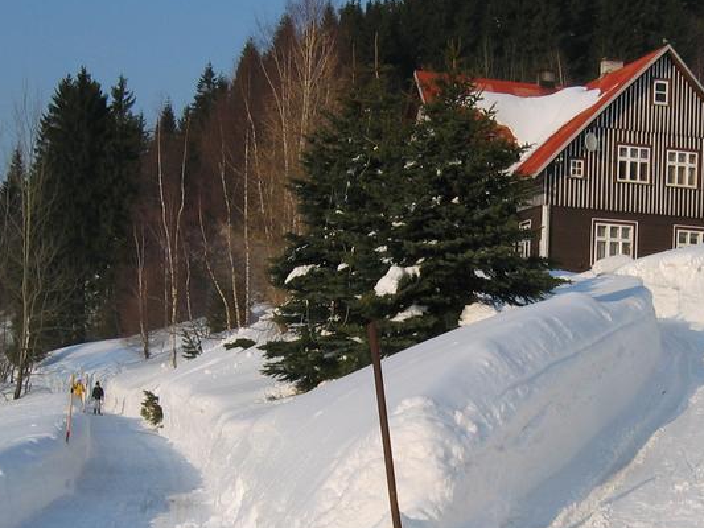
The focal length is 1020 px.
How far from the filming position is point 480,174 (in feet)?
54.4

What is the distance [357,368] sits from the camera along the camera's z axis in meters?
17.5

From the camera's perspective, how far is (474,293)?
55.6 feet

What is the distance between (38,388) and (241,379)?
20.4 meters

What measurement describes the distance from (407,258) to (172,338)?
2780cm

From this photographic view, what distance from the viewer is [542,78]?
1860 inches

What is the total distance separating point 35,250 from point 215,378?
19396 millimetres

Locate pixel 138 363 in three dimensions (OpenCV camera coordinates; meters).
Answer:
(-9.40, 4.46, 46.38)

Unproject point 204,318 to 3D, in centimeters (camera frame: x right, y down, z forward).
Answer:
(-698, 265, 4969)

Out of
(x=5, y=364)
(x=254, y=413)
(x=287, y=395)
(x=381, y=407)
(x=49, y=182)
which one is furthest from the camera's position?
(x=49, y=182)

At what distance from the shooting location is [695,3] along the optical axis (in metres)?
78.5

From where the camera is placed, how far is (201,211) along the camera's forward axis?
174ft

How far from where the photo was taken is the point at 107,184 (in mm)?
65342

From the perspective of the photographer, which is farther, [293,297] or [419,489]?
[293,297]

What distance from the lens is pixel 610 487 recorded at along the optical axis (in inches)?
395

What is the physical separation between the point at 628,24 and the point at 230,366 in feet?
164

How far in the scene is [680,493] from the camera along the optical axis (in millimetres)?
9618

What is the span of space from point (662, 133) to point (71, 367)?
2877 centimetres

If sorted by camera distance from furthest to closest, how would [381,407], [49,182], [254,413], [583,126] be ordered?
[49,182] → [583,126] → [254,413] → [381,407]

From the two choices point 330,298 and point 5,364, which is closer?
point 330,298

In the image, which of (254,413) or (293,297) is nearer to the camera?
(254,413)

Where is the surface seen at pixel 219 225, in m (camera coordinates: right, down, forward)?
(-5.97, -1.74, 47.95)

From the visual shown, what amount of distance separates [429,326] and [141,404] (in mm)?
17577
